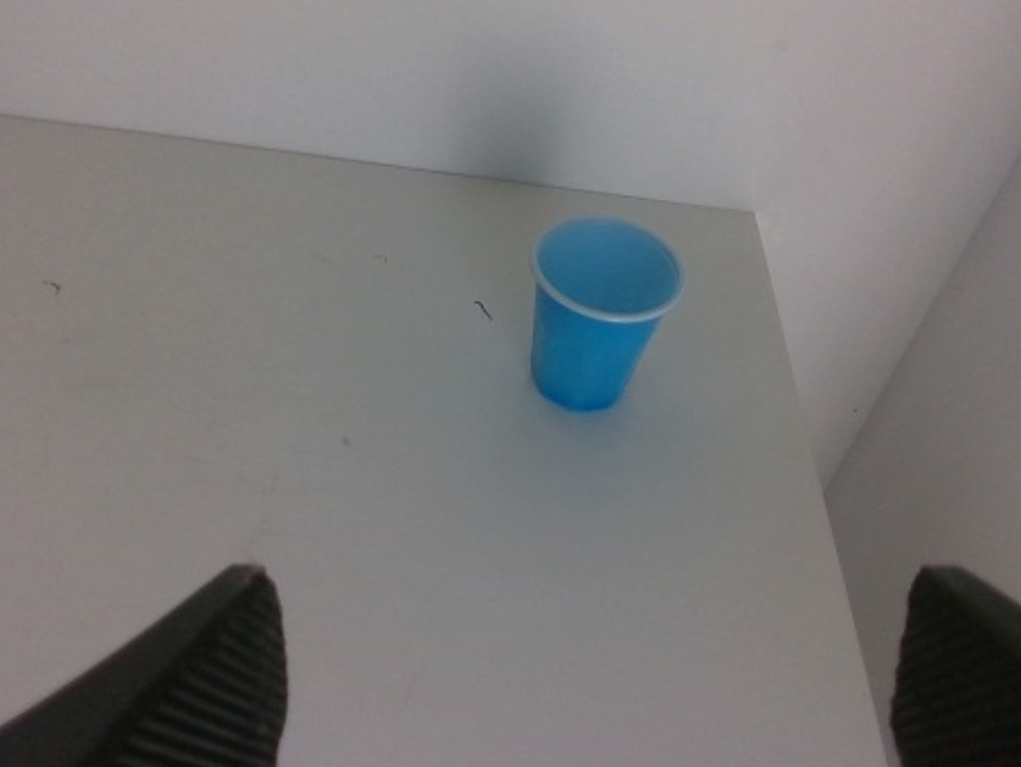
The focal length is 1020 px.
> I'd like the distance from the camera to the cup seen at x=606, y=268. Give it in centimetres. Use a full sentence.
The cup seen at x=606, y=268 lies at roughly 49.9 cm from the camera.
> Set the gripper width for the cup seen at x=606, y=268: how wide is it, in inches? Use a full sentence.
Width-wise, the cup seen at x=606, y=268 comes in at 2.3 in.
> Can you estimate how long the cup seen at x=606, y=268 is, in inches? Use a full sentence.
Physically, the cup seen at x=606, y=268 is about 3.7 in in length.
